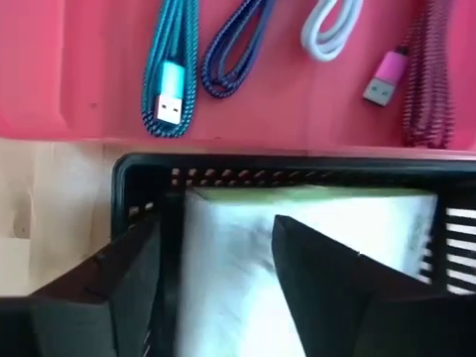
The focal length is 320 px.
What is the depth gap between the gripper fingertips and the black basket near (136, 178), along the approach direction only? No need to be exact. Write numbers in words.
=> fourteen millimetres
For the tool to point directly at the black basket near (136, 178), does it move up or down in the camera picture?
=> up
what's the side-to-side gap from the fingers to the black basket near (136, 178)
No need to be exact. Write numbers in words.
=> left thirty-one millimetres
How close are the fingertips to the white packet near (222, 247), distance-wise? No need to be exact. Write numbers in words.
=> five millimetres
